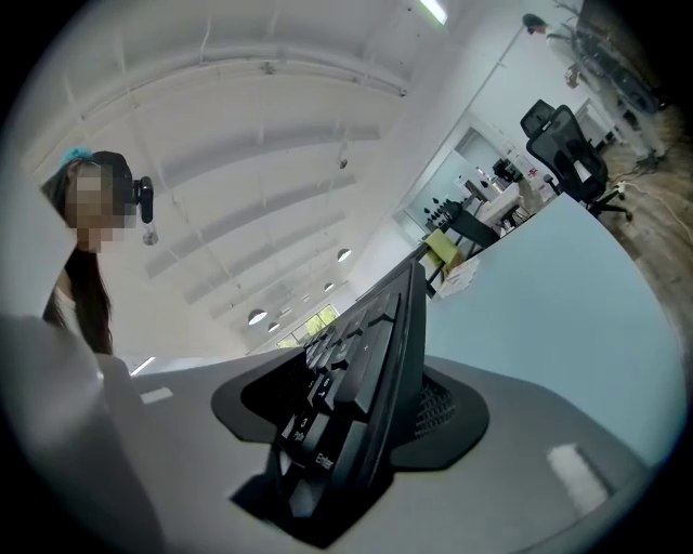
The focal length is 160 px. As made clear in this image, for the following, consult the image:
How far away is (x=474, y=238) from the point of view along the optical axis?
120.9 centimetres

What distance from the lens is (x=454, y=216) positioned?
1.29m

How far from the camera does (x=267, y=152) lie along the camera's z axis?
133.7cm

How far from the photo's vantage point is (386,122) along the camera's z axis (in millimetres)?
2015
